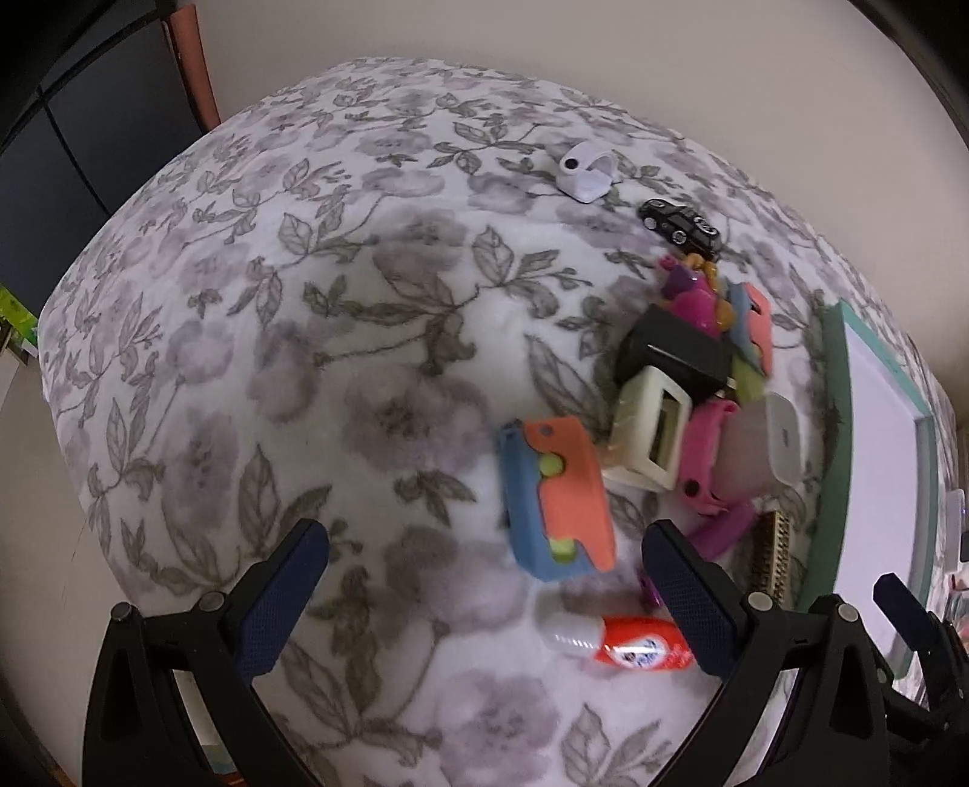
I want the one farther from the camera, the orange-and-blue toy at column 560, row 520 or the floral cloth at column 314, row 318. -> the floral cloth
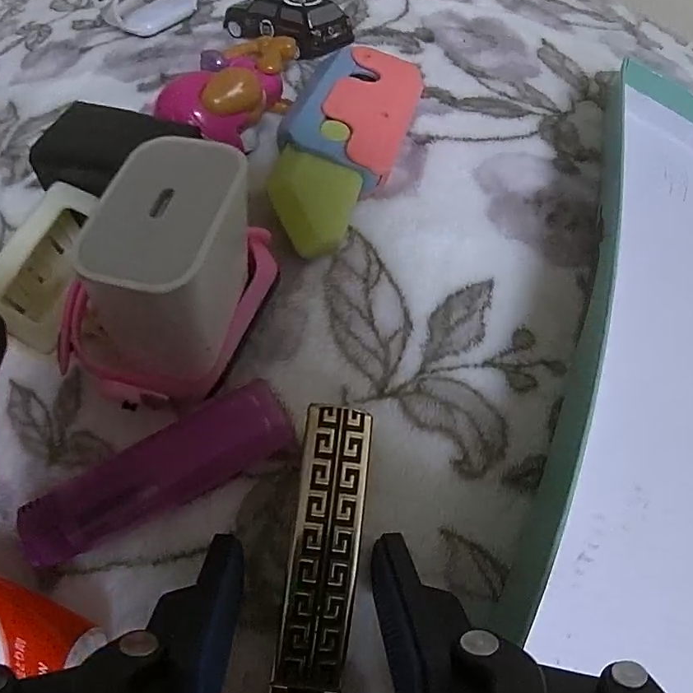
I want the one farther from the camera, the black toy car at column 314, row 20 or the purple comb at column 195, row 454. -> the black toy car
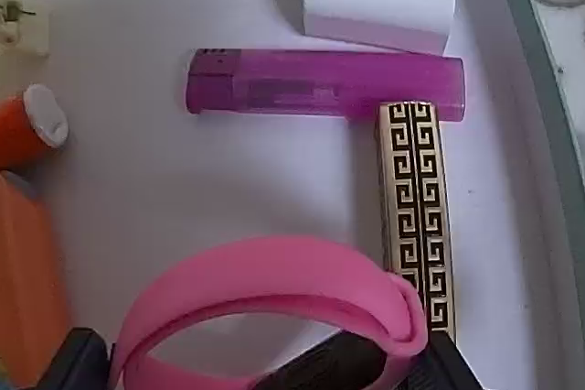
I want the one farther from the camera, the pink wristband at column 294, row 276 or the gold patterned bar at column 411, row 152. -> the gold patterned bar
